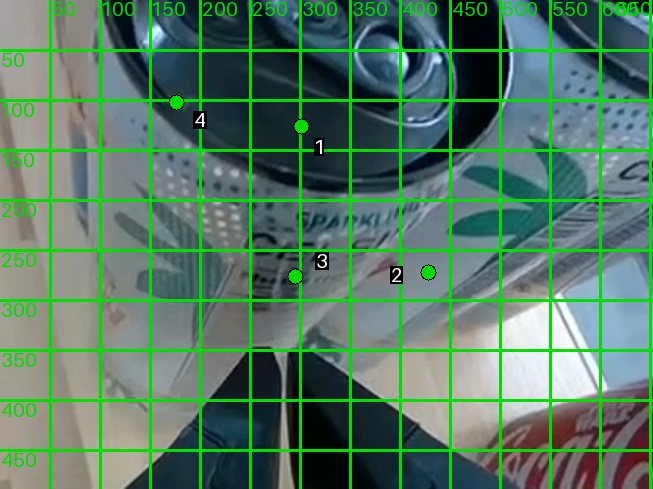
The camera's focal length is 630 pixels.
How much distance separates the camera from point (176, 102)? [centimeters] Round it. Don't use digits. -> Eight centimetres
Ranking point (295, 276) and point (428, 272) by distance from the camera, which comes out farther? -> Point (428, 272)
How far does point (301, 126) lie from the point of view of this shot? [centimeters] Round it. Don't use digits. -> Eight centimetres
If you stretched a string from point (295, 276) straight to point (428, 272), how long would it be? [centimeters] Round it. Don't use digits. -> Six centimetres
